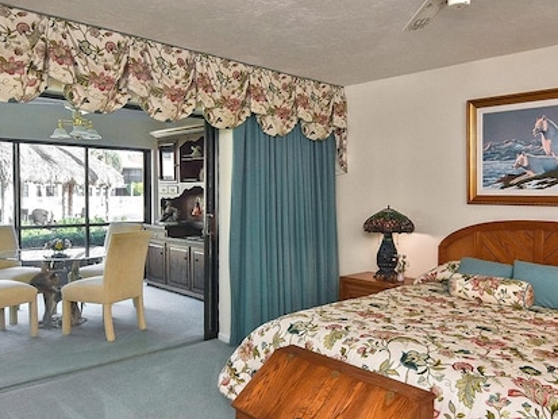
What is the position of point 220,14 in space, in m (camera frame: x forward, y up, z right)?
(3.07, 1.15, -0.34)

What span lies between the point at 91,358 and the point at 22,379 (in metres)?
0.56

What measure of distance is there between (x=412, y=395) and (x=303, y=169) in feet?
10.2

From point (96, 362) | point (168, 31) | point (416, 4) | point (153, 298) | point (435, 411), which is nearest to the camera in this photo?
point (435, 411)

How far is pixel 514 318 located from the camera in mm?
2798

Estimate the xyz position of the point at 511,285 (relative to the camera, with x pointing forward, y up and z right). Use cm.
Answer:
(312, -49, 148)

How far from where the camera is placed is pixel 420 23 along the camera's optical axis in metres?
2.42

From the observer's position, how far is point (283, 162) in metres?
4.64

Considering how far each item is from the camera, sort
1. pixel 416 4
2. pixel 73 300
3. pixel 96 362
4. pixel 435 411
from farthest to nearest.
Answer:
pixel 73 300
pixel 96 362
pixel 416 4
pixel 435 411

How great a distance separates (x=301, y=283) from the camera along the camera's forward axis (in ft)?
15.6

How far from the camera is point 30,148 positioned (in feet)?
22.7

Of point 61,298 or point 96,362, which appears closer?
point 96,362

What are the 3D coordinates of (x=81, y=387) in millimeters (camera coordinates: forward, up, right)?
(3572, -1245, -1375)

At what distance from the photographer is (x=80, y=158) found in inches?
292

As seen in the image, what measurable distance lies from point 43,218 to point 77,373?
3856 mm

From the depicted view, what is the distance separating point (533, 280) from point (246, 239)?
2.31m

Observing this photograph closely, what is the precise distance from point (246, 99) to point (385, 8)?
161 centimetres

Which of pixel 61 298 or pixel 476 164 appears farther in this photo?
pixel 61 298

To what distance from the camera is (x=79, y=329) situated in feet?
16.8

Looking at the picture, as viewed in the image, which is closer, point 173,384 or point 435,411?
point 435,411

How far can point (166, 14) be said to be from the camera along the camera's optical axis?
3094 millimetres

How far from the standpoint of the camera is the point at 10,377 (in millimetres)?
3773

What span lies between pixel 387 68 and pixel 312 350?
2697 mm
